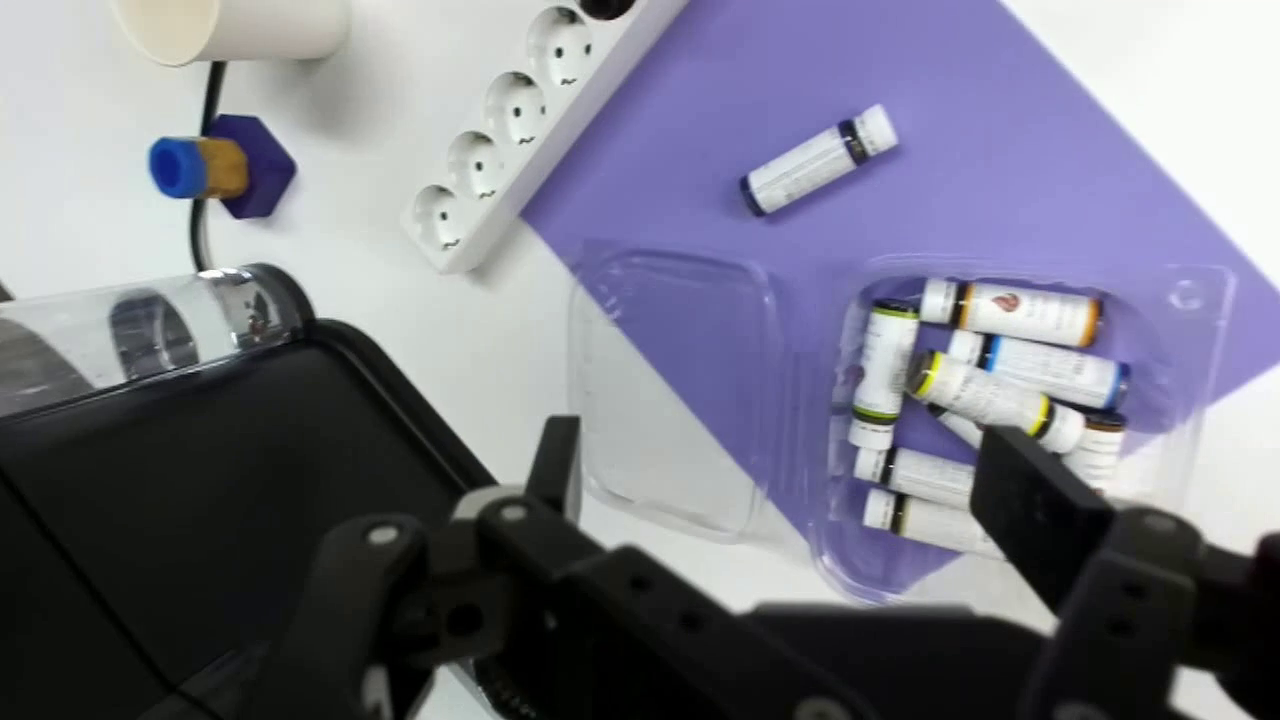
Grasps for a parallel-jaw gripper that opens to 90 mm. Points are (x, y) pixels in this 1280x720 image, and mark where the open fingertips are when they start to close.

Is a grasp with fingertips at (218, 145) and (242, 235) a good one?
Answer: No

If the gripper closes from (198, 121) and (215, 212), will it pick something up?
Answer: Yes

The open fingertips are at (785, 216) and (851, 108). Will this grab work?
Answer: No

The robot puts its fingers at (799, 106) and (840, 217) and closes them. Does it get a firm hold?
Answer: Yes

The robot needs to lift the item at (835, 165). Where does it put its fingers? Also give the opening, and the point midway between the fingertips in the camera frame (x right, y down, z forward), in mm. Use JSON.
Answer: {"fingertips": [[801, 123], [838, 201]], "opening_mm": 45, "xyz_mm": [92, -105, 382]}

